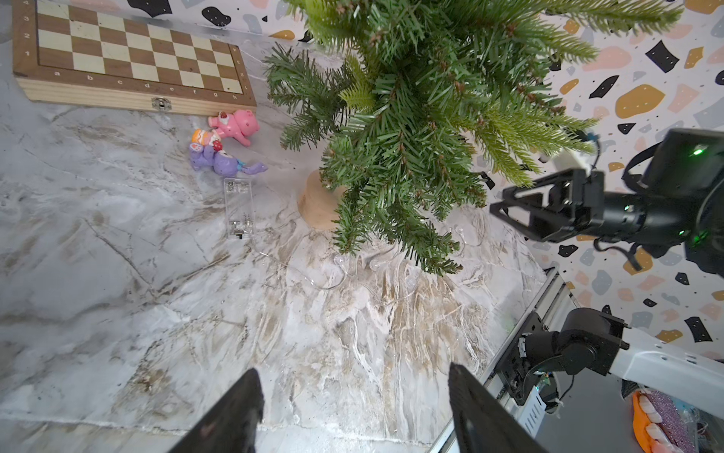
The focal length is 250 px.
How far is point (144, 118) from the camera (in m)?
0.330
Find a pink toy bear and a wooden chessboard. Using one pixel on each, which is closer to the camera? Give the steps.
Pink toy bear: at (237, 125), depth ≈ 36.7 cm
Wooden chessboard: at (86, 57), depth ≈ 29.5 cm
Compare the depths: 29.5 < 36.7
Answer: wooden chessboard
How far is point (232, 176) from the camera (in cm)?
34.6
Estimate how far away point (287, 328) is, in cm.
31.3
